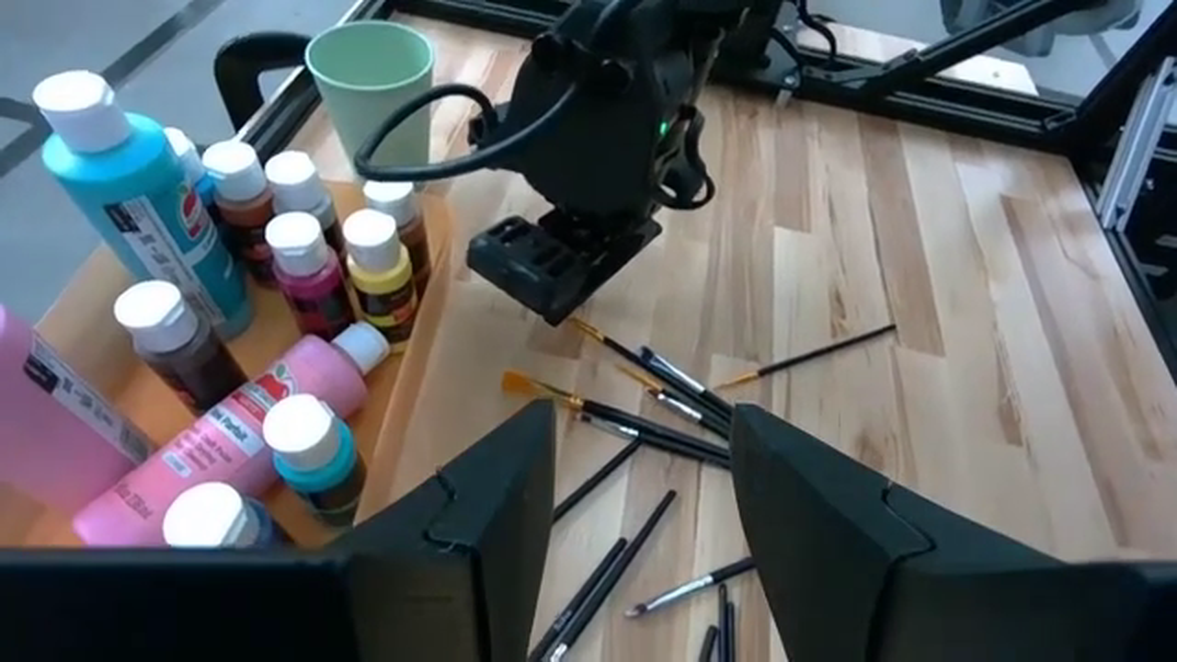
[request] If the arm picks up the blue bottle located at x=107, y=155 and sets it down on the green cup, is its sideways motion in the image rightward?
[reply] yes
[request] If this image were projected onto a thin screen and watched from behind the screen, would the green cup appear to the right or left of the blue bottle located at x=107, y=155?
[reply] left
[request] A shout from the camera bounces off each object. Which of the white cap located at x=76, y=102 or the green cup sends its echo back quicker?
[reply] the white cap
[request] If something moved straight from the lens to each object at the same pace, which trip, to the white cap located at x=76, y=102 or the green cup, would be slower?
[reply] the green cup
